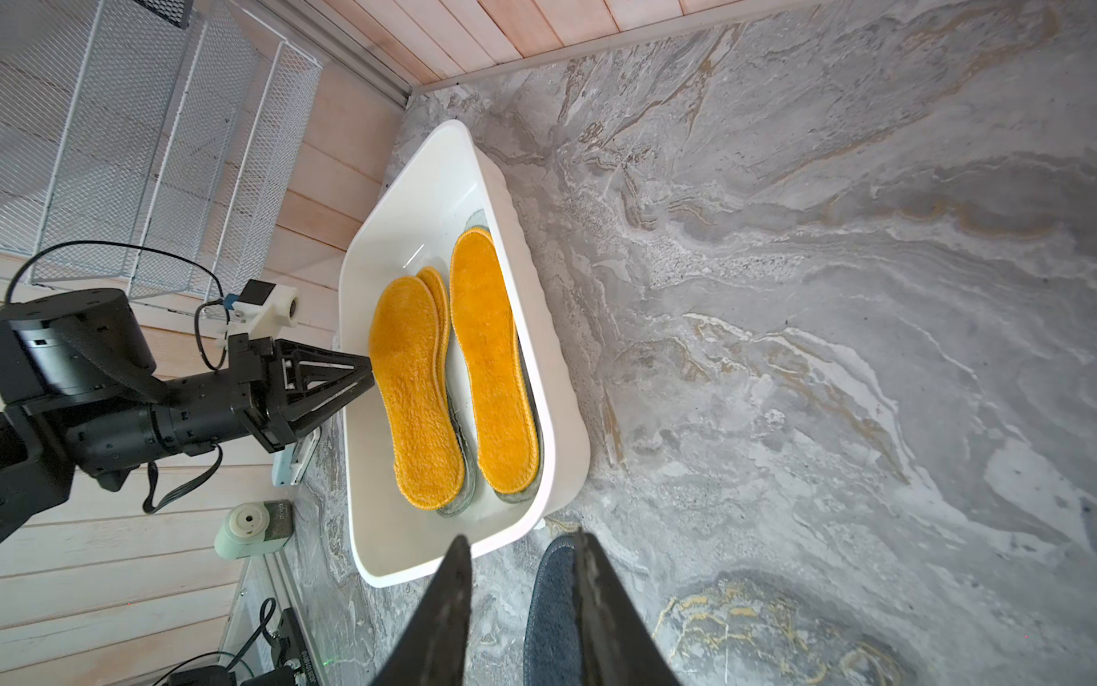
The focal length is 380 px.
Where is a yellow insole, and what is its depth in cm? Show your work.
Location: (485, 330)
Edge pixels: (467, 231), (515, 492)
Size in the image = sqrt((515 - 467)^2 + (492 - 231)^2) = 265 px
True size: about 22.8 cm
Depth = focal length * true size / size in the image = 380 * 22.8 / 265 = 32.7 cm
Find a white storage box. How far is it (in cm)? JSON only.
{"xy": [447, 194], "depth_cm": 42.4}
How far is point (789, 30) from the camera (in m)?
0.243
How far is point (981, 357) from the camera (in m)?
0.168
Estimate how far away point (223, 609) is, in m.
0.707
